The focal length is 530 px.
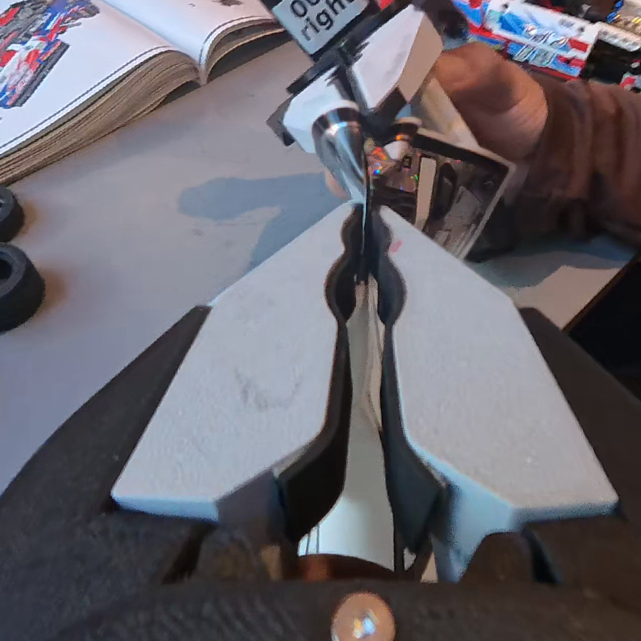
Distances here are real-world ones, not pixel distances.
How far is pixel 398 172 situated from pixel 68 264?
234 millimetres

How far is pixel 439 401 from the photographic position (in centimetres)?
7.8

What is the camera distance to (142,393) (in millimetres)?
84

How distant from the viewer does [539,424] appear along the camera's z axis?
0.243 feet

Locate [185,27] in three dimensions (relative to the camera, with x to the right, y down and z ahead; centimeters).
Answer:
(-10.1, -22.6, 39.2)

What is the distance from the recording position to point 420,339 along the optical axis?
0.088 metres

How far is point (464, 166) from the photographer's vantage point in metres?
0.150

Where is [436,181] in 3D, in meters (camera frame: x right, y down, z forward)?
(0.034, -0.040, 0.145)

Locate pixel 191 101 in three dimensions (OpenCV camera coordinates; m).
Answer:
(-0.095, -0.167, 0.391)

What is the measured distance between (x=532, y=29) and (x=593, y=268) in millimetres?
223

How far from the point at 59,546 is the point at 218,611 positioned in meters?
0.022

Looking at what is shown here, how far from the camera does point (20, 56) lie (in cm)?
37.5

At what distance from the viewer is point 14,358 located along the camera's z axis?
276 mm

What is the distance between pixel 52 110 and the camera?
34.2 cm

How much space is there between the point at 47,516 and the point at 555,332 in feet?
0.252

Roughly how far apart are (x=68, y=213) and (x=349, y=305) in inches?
10.83

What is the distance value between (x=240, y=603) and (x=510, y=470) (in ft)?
0.116

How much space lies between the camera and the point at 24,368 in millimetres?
273
